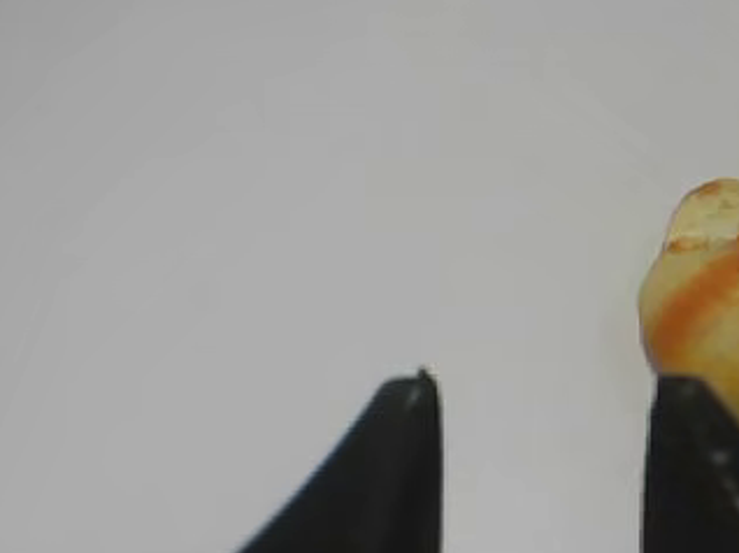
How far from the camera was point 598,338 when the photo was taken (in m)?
0.351

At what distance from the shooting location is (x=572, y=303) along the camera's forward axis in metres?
0.360

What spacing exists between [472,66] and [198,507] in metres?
0.183

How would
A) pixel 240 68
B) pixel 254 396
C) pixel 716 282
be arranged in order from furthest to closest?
pixel 240 68 > pixel 254 396 > pixel 716 282

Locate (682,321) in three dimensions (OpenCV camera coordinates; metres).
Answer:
(0.085, 0.013, 0.306)

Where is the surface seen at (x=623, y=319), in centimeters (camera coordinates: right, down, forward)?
(7.9, 1.4, 35.2)

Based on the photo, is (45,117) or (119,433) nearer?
(119,433)

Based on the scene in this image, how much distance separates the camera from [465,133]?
0.406 metres

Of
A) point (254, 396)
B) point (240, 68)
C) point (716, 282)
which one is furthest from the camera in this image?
point (240, 68)

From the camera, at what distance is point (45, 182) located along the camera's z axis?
428 millimetres

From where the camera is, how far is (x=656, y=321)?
1.035 feet

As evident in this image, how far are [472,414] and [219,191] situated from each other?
4.99 inches

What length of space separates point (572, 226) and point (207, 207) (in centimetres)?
12.7

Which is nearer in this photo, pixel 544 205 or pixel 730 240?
pixel 730 240

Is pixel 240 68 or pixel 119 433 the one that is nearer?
pixel 119 433

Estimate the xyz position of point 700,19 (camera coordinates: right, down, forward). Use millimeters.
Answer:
(125, -97, 416)

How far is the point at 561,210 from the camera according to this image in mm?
380

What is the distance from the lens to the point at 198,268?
39.4 cm

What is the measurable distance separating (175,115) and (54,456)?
13.4cm

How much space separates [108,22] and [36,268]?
0.117 metres

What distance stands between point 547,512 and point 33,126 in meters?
0.244

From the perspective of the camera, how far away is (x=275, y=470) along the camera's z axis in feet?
1.154

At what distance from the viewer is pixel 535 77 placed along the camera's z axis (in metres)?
0.415
